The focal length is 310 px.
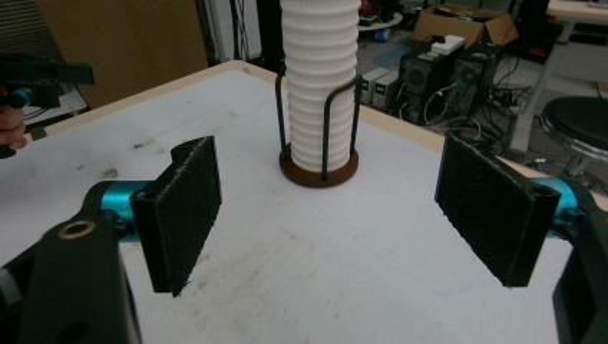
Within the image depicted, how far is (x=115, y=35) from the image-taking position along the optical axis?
1626 millimetres

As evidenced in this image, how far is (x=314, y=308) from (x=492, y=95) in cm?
194.1

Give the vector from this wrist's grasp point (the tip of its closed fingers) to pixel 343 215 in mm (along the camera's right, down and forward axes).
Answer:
(36, 44, 241)

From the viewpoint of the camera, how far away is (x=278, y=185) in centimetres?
39.5

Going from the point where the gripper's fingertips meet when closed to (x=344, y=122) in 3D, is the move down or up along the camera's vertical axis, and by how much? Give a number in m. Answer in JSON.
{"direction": "up", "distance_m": 0.063}

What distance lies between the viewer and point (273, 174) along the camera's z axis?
0.413 metres

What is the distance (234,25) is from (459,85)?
3.691ft

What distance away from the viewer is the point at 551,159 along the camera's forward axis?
4.595 feet

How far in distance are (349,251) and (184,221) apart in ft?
0.836

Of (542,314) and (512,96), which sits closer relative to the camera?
(542,314)

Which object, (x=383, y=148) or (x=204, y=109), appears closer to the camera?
(x=383, y=148)

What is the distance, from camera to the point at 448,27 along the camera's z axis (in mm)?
2201

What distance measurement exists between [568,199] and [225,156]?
1.352ft

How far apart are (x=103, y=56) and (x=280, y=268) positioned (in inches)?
72.36

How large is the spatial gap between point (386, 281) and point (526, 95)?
2.036 metres

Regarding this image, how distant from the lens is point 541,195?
0.066m

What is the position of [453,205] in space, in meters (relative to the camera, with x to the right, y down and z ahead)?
(0.047, 0.011, 0.098)

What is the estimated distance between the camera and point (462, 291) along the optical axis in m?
0.278

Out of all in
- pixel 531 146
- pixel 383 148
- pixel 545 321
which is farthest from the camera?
pixel 531 146

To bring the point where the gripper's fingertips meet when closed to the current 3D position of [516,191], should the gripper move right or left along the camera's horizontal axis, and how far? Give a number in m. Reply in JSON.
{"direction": "right", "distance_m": 0.040}

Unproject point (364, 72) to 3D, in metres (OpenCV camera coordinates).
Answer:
(0.433, -0.703, 2.213)

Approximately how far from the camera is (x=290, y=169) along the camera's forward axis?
40.3cm

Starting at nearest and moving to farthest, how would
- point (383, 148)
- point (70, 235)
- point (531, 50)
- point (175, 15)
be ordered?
1. point (70, 235)
2. point (383, 148)
3. point (175, 15)
4. point (531, 50)

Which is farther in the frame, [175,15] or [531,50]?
[531,50]

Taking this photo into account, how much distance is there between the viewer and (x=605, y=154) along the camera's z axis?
801 millimetres

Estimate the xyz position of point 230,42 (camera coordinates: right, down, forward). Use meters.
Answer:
(-0.476, -0.832, 2.003)

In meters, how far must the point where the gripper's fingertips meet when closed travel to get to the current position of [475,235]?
0.048
